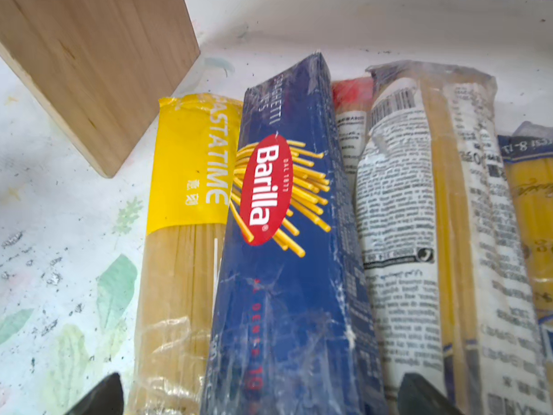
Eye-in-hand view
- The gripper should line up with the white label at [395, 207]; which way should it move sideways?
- Right
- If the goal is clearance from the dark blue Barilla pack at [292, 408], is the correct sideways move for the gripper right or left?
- Left
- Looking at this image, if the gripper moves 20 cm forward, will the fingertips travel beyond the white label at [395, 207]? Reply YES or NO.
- YES
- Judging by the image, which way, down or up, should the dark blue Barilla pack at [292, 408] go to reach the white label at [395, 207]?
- Up
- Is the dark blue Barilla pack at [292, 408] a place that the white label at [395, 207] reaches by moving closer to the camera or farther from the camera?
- Closer
